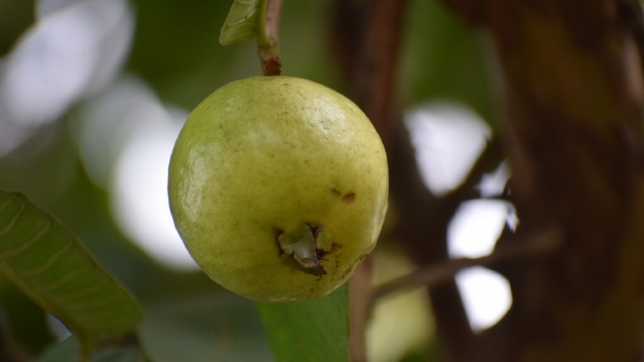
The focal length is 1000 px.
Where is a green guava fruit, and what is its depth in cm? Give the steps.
Location: (279, 187)
Opposite edges: (251, 78), (305, 299)
Size in pixels = √((305 - 251)² + (299 - 78)²) = 228 px
Actual size ≈ 6.2 cm
Distance from the camera = focal length × actual size / size in pixels = 1000 × 6.2 / 228 = 27.2 cm
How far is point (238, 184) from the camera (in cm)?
26.6
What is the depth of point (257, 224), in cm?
26.7
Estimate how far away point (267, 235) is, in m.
0.268
